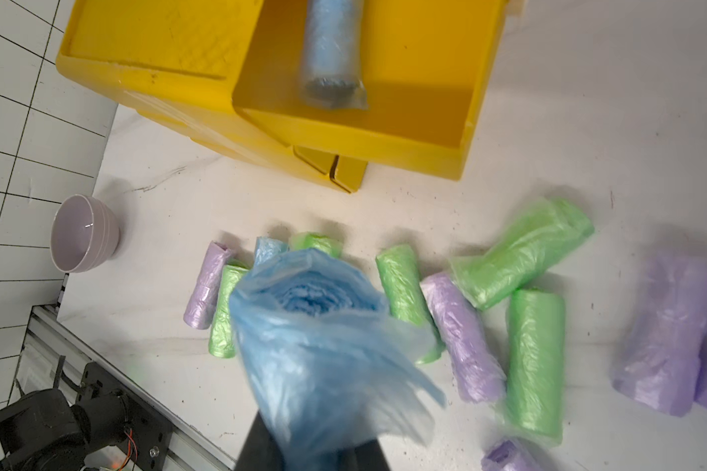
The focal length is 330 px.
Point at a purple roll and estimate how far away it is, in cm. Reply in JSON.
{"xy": [479, 377], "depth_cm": 27.7}
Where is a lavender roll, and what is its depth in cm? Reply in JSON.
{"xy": [201, 306], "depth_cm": 42.4}
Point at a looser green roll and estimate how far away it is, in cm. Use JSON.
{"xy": [553, 228], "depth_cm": 27.2}
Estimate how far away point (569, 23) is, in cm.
31.9
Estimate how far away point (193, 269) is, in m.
0.475
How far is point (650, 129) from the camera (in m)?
0.281
